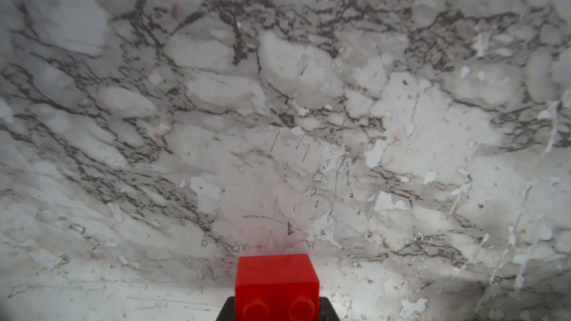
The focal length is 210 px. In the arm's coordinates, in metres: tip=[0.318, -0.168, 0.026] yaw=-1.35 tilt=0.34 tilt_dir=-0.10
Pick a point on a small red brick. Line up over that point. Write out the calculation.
Small red brick: at (277, 288)
Going straight down, the gripper lands at: (272, 306)
Error right in the image ≈ 0.000 m
Error up in the image ≈ 0.018 m
Image right, in the arm's axes = (cos(yaw), sin(yaw)) = (cos(-1.35), sin(-1.35)) = (0.219, -0.976)
Image up, in the arm's axes = (-sin(yaw), cos(yaw)) = (0.976, 0.219)
Move = error right · image right + error up · image up = 0.000 · (0.219, -0.976) + 0.018 · (0.976, 0.219) = (0.018, 0.004) m
Goal = tip + move = (0.318, -0.168) + (0.018, 0.004) = (0.336, -0.164) m
Length of the move = √(0.018² + 0.004²) = 0.018 m
Lined up already (within 0.02 m)? 0.018 < 0.02, so yes
